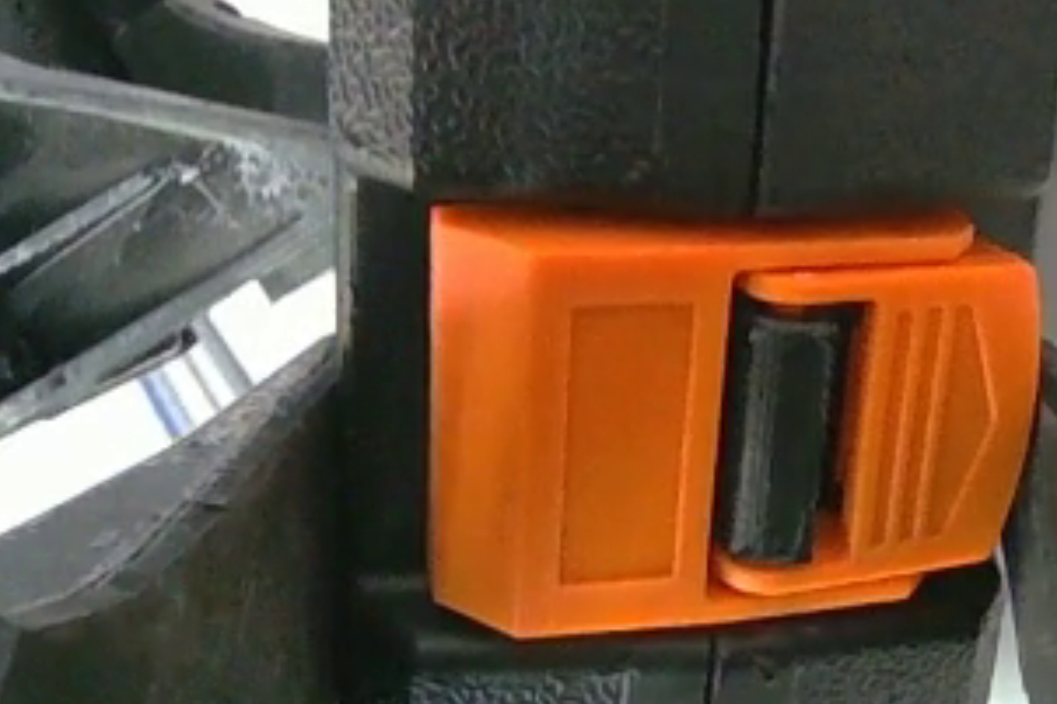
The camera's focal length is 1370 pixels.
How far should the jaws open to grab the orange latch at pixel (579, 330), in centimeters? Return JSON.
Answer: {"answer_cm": 3.4}
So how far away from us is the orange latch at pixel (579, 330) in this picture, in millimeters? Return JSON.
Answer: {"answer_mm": 108}
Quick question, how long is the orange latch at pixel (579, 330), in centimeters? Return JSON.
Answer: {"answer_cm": 5.2}
